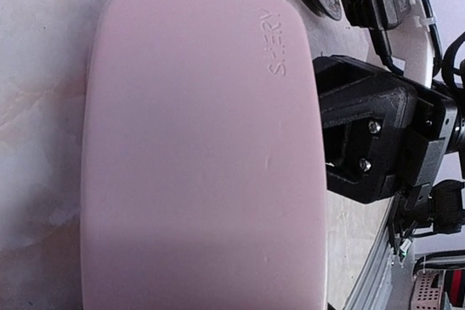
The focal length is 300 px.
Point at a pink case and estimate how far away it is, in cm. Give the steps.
Location: (204, 183)
Edge pixels: (82, 180), (325, 180)
Span in pixels = 325 - 82 = 243 px
True span ≈ 6.7 cm
Depth = focal length · true span / span in pixels = 300 · 6.7 / 243 = 8.3 cm
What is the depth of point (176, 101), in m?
0.081
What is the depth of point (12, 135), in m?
0.086
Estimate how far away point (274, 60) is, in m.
0.086
